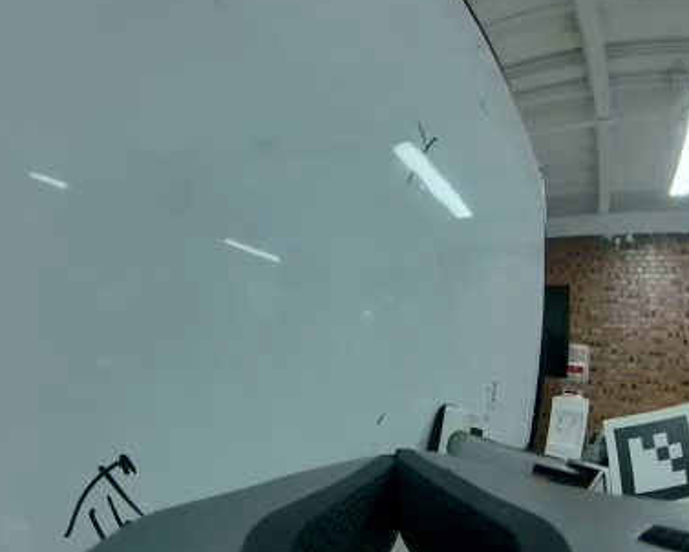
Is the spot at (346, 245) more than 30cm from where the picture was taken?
No.

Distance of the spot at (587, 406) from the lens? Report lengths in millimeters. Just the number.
1493

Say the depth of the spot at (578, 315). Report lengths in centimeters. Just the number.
195.0

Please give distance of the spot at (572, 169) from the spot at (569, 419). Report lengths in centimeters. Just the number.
215.4

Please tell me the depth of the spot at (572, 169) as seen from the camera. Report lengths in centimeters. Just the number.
190.1

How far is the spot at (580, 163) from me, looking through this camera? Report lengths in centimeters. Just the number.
181.1

